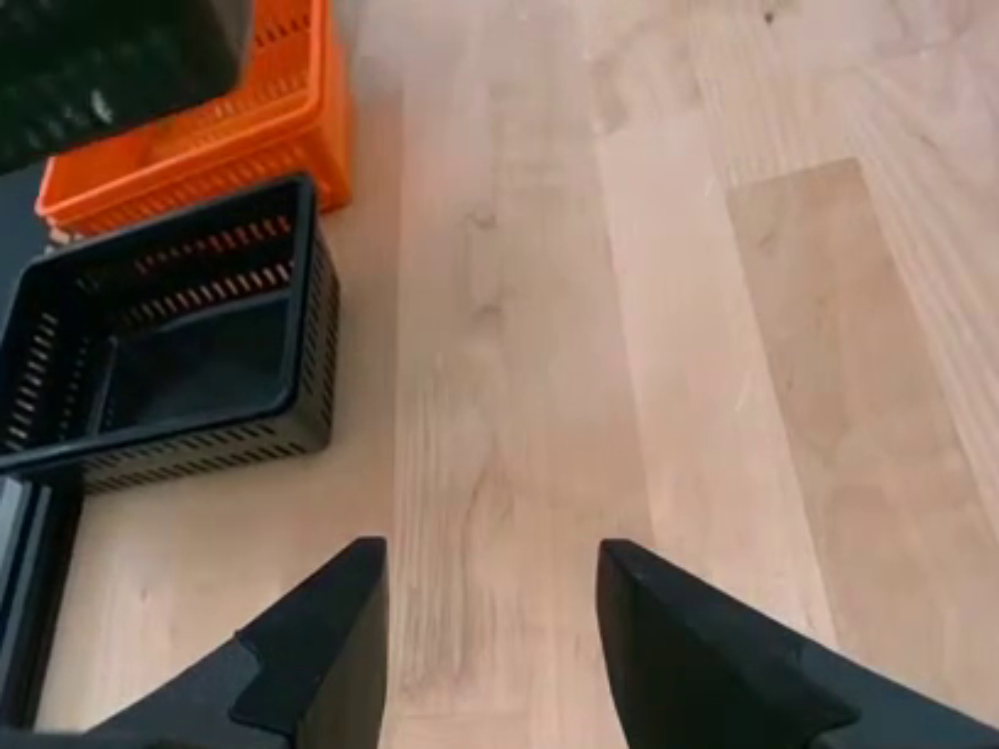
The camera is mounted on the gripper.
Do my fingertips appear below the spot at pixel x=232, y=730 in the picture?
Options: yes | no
no

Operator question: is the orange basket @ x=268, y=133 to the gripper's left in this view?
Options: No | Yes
Yes

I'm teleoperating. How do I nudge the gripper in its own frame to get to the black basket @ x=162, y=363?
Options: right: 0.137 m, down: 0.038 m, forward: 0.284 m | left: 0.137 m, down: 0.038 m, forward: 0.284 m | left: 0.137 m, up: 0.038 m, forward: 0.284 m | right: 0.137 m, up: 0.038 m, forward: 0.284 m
left: 0.137 m, down: 0.038 m, forward: 0.284 m

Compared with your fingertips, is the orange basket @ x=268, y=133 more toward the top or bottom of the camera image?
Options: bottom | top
top

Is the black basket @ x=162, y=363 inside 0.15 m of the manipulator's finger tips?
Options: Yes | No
No

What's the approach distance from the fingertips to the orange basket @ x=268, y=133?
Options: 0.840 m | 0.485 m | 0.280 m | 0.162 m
0.280 m

